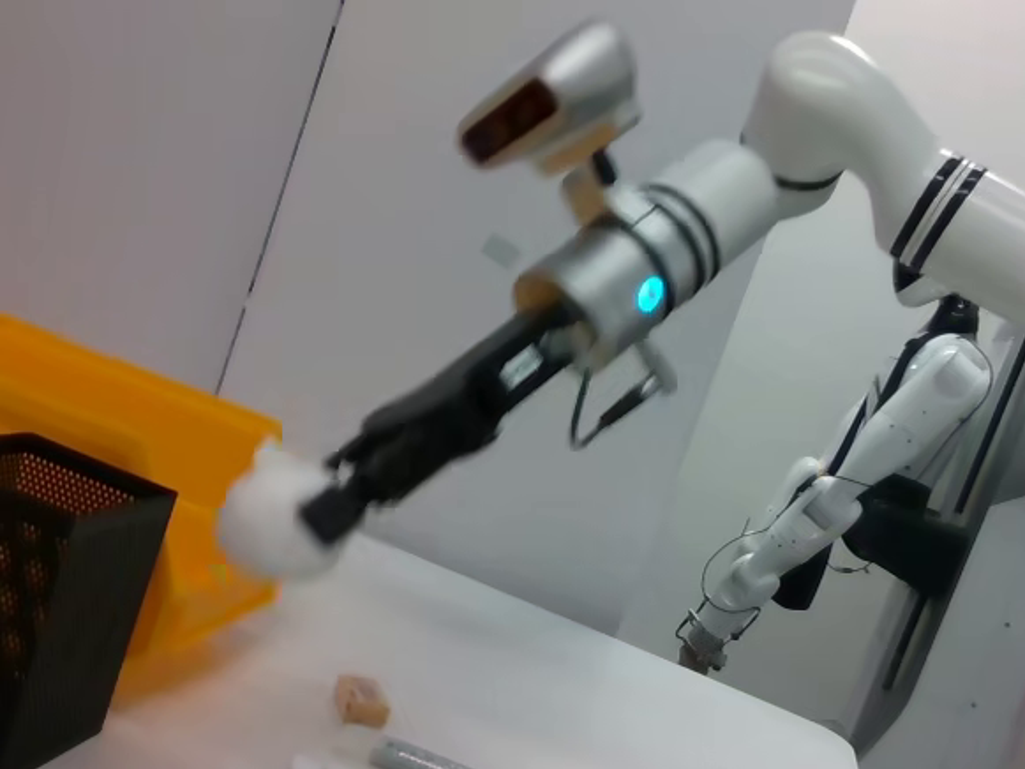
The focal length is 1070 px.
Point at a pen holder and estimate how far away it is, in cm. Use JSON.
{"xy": [83, 521], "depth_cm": 38.2}
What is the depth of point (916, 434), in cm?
189.5
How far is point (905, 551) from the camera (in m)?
2.037
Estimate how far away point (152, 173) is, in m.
0.755
